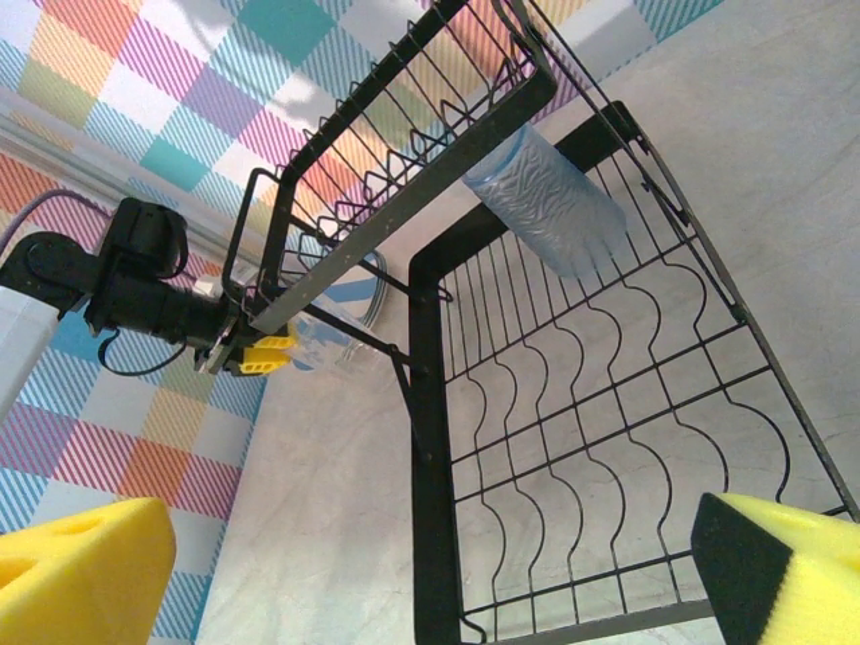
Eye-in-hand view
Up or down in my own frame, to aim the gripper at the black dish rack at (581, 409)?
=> In the gripper's own frame, pointing straight at the black dish rack at (581, 409) requires the gripper to move down.
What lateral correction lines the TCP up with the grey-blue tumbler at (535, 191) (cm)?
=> About 8.5 cm to the right.
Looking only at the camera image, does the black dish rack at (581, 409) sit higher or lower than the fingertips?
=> The black dish rack at (581, 409) is higher in the camera image.
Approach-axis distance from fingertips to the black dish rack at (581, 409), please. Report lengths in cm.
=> The black dish rack at (581, 409) is 29.6 cm ahead.
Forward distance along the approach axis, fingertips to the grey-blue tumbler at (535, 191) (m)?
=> 0.353 m more.
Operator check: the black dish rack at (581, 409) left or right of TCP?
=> Going by the photo, right.
